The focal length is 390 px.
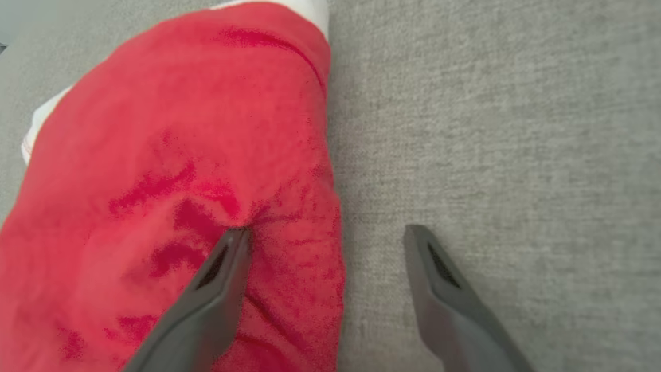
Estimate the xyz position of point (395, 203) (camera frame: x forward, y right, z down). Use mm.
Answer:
(109, 18, 5)

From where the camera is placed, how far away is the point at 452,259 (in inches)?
3.85

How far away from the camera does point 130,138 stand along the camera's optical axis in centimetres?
11.0

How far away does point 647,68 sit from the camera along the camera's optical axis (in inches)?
3.56

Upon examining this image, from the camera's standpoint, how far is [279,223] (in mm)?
100

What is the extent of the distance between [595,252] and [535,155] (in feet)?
0.083

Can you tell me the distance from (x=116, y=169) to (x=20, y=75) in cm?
31.7

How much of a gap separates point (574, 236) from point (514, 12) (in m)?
0.063

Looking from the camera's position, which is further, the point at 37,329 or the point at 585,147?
the point at 37,329

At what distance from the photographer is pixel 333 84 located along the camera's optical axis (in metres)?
0.134

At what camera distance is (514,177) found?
3.81 inches

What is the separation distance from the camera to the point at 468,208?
0.100 meters

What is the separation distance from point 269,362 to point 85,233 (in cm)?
7.2

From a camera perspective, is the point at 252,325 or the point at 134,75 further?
the point at 134,75

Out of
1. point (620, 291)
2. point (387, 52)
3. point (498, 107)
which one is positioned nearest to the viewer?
point (620, 291)

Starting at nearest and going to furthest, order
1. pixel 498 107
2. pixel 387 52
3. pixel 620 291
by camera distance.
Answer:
pixel 620 291 → pixel 498 107 → pixel 387 52

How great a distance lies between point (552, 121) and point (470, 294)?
0.047 meters

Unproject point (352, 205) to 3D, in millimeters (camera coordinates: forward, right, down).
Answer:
(116, 7, 6)

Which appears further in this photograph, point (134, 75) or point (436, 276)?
point (134, 75)

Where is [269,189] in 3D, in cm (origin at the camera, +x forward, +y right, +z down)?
(9.8, -1.5, 0.1)

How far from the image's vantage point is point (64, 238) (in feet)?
0.387

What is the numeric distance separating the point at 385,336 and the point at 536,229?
0.045 metres

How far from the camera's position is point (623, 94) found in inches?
3.58
